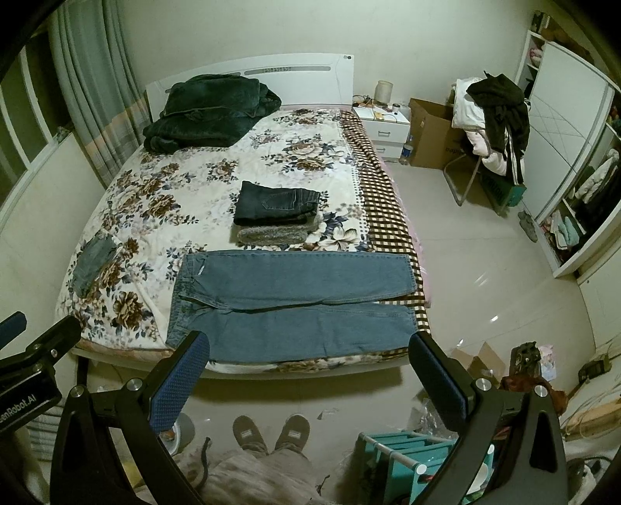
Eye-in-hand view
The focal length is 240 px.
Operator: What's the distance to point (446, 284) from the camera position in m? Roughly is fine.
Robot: Depth: 1.34 m.
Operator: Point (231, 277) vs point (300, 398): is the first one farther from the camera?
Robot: No.
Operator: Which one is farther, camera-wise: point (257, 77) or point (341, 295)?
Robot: That's point (257, 77).
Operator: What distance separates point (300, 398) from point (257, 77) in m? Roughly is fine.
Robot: It's about 2.20 m.
